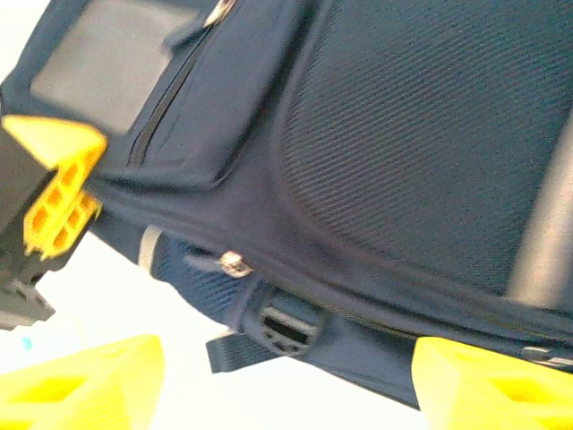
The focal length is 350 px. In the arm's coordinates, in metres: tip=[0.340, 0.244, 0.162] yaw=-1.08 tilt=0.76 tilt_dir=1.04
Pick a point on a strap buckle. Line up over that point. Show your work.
Strap buckle: at (286, 327)
Spot straight below the gripper: (360, 323)
Gap right in the image: about -0.041 m
Gap up in the image: about -0.004 m
Image right, in the arm's axes = (cos(yaw), sin(yaw)) = (cos(-1.08), sin(-1.08)) = (0.471, -0.882)
Image up, in the arm's axes = (-sin(yaw), cos(yaw)) = (0.882, 0.471)
Move = gap right * image right + gap up * image up = -0.041 * (0.471, -0.882) + (-0.004) * (0.882, 0.471) = (-0.023, 0.034) m
Goal = tip + move = (0.340, 0.244) + (-0.023, 0.034) = (0.317, 0.278) m
Distance to move = sqrt((-0.023)^2 + 0.034^2) = 0.041 m
Lined up before moving (within 0.02 m)? 0.041 >= 0.02, so no
